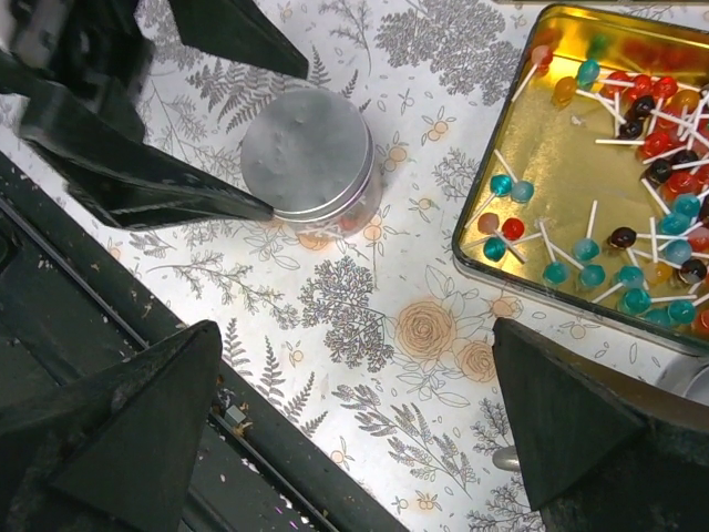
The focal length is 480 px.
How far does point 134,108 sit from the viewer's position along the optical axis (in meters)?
0.247

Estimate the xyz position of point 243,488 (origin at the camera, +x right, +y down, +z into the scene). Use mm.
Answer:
(-77, 154, 329)

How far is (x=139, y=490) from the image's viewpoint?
0.095m

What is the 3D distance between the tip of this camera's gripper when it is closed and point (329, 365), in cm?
19.2

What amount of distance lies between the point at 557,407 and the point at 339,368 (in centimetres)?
24.2

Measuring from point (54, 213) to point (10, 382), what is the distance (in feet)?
0.464

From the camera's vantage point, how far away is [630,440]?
72mm

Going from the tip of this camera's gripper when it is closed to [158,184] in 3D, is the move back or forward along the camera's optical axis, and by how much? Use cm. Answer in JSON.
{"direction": "forward", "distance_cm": 6.0}

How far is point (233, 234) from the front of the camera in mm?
366

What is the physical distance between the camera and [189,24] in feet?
0.875

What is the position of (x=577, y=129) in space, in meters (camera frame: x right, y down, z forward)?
(0.152, -0.093, 0.324)

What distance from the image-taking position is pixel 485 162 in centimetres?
28.6

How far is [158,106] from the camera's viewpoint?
0.400 meters

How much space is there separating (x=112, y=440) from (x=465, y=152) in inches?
12.01

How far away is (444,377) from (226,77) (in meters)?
0.291

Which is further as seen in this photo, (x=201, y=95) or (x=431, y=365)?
(x=201, y=95)

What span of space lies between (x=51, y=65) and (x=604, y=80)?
1.035ft

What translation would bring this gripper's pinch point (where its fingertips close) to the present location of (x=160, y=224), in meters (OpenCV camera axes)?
(-0.103, -0.042, 0.105)

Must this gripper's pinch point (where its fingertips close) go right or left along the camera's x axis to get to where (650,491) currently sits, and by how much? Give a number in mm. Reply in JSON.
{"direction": "right", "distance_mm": 42}

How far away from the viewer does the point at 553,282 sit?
30.3 centimetres

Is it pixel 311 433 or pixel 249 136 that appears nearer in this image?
pixel 249 136

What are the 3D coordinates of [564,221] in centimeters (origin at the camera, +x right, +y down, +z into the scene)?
(13.8, -2.9, 31.4)

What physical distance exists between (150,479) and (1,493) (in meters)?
0.044

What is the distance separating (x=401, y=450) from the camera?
314mm

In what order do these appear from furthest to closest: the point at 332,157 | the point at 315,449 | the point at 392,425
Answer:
the point at 315,449 → the point at 392,425 → the point at 332,157

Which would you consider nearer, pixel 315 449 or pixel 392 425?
pixel 392 425

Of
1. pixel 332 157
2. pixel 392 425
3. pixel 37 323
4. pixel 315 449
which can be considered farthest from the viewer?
pixel 37 323
